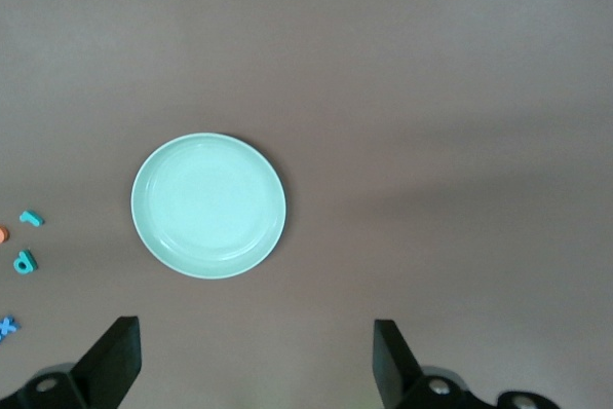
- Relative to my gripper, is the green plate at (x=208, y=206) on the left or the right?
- Left.
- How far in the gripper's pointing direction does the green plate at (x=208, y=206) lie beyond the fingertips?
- 373 mm.
